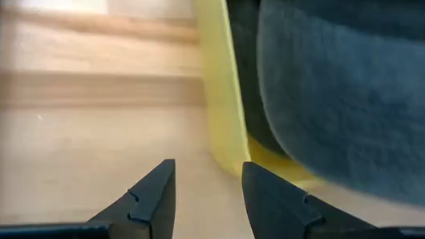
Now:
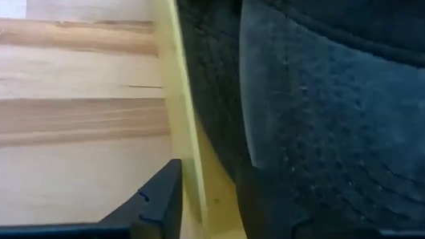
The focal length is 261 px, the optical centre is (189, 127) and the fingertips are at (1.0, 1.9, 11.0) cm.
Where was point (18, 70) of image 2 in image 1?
[100, 52]
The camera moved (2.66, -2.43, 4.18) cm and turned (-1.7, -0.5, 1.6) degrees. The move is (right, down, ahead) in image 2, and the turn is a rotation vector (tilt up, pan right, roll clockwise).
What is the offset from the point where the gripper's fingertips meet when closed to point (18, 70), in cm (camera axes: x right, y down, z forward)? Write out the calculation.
Match in image 1: (100, 52)
Lens distortion: small
Without the rotation = (100, 52) rotated by (1.7, 0.5, -1.6) degrees = (100, 46)
Shift in x = 100 - 18 = 82 px
Pixels from centre = 100 - 189 = -89 px
Depth = (focal length × move right - pixels from centre × move ahead) / shift = (261 × 2.66 - (-89) × 4.18) / 82 = (694.26 - (-372.02)) / 82 = 1066.28 / 82 = 13.0 cm
Right of the camera = (x - centre x) × depth / focal length = (18 - 189) × 13.0 / 261 = -8.5 cm
Down from the camera = (y - centre y) × depth / focal length = (70 - 127) × 13.0 / 261 = -2.8 cm
Offset = (right, down, depth) - fingertips = (-8.5, -2.8, 13.0) - (1.0, 1.9, 11.0) = (-9.5, -4.7, 2.0) cm
Is that point where the fingertips would close? no
